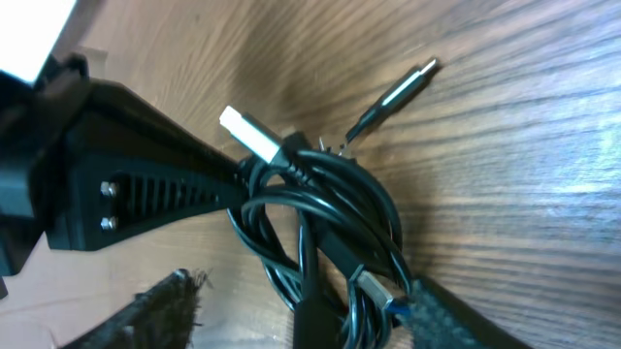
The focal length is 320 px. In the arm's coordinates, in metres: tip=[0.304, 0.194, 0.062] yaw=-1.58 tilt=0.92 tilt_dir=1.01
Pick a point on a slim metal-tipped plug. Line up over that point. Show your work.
Slim metal-tipped plug: at (250, 132)
Where the gripper would land: (392, 261)
Error right in the picture ≈ -0.042 m
Error up in the picture ≈ 0.052 m
Picture right, in the arm's axes = (cos(yaw), sin(yaw)) = (cos(-1.58), sin(-1.58)) = (-0.009, -1.000)
Picture up, in the arm's axes = (-sin(yaw), cos(yaw)) = (1.000, -0.009)
Move = error right × picture right + error up × picture up = -0.042 × (-0.009, -1.000) + 0.052 × (1.000, -0.009) = (0.052, 0.042) m
New position = tip + move = (0.304, 0.194) + (0.052, 0.042) = (0.356, 0.236) m
Distance to move = √(0.052² + 0.042²) = 0.067 m
Already lined up (within 0.02 m)? 0.067 ≥ 0.02, so no
